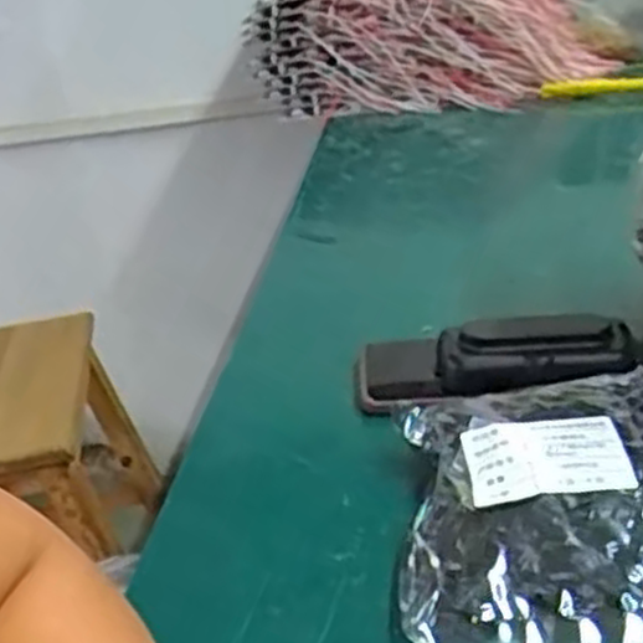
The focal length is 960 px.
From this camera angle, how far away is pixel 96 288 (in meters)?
1.655

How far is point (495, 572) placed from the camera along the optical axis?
1.298 ft

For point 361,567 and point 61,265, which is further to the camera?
point 61,265

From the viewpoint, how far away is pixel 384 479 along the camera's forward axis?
1.629 ft

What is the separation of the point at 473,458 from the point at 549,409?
0.150 ft

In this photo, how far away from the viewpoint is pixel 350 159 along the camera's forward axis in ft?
3.465

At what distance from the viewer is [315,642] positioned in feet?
1.257

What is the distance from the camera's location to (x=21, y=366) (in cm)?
133.2

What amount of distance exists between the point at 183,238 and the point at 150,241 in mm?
69

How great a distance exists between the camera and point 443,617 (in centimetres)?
38.9

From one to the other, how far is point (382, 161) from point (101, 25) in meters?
0.615

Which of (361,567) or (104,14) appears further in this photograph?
(104,14)

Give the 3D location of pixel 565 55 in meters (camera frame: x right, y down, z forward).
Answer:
(0.290, -0.317, 1.167)

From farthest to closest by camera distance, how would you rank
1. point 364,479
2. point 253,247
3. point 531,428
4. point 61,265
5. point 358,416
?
point 61,265, point 253,247, point 358,416, point 364,479, point 531,428

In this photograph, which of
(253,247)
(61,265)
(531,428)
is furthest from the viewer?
(61,265)

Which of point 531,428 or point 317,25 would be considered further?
point 317,25

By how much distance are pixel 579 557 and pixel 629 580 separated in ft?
0.071

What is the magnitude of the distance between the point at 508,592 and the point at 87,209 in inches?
52.17

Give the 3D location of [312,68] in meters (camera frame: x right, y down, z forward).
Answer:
(-0.012, -0.313, 1.198)

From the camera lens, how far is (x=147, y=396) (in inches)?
66.66

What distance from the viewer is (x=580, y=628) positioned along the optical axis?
1.237 ft

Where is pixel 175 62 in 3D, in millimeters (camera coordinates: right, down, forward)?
(-205, -364, 1350)

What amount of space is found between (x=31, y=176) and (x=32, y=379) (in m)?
0.427
